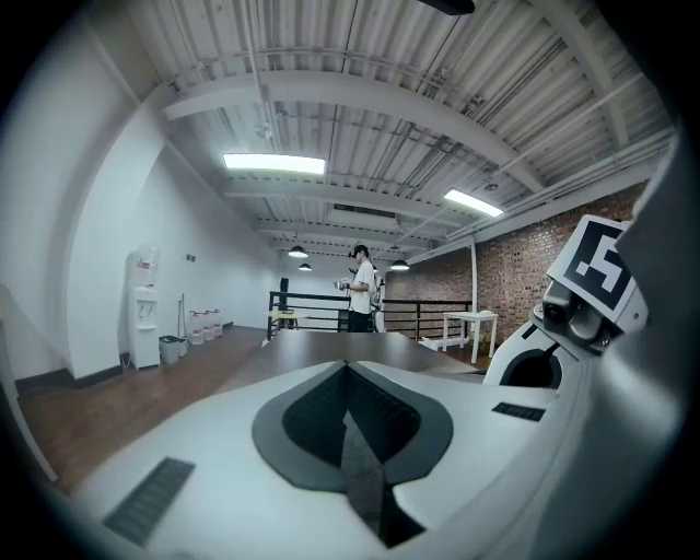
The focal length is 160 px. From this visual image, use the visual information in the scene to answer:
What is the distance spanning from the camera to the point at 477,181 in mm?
2255

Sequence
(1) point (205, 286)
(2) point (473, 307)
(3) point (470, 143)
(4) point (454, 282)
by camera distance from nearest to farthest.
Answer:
(3) point (470, 143)
(1) point (205, 286)
(2) point (473, 307)
(4) point (454, 282)

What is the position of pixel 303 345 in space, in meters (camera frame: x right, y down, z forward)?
(-0.219, 0.362, 0.805)

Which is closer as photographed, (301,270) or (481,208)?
(481,208)

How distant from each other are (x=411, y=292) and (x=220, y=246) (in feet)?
20.140

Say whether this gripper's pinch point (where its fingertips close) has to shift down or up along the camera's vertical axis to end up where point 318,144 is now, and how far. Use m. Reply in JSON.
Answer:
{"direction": "up", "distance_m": 1.950}

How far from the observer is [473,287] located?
3534mm

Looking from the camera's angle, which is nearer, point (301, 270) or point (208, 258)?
point (208, 258)

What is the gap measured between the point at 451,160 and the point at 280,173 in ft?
9.462

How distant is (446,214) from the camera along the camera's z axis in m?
3.354

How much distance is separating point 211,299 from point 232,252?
1190 millimetres

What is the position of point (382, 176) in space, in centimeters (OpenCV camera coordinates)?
(65.8, -178.3, 265.2)

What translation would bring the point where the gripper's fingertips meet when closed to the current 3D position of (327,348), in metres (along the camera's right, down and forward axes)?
(-0.100, 0.318, 0.686)

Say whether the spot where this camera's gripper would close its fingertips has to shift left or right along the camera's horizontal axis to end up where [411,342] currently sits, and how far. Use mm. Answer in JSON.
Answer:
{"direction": "right", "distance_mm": 401}

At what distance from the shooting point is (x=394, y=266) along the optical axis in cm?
496.0

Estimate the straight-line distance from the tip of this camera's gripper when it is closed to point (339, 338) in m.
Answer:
0.962

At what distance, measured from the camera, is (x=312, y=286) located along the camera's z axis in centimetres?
581.8

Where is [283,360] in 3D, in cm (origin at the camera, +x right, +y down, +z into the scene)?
(-24.0, 33.0, 57.7)

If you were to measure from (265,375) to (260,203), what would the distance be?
167.44 inches

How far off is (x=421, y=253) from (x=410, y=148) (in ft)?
13.518

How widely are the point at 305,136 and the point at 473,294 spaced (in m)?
4.764

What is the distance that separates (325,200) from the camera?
3000mm

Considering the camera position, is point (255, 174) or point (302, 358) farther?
point (255, 174)

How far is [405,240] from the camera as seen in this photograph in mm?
5061

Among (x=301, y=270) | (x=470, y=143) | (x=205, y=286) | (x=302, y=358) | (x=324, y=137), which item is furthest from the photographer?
(x=301, y=270)

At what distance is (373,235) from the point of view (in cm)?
505.7

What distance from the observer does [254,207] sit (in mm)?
3750
